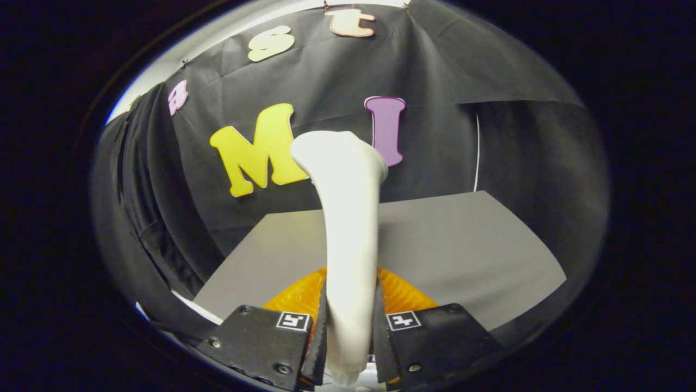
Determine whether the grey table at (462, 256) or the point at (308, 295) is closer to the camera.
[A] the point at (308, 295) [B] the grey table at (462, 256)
A
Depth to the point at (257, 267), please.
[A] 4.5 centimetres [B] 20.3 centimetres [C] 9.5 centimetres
B
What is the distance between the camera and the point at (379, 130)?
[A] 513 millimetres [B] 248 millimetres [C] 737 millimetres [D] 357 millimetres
A
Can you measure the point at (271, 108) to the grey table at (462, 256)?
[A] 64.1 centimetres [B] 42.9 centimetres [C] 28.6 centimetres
A
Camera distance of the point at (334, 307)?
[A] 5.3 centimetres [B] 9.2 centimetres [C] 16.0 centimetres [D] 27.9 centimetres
B
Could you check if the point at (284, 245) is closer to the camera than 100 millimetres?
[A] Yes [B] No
B
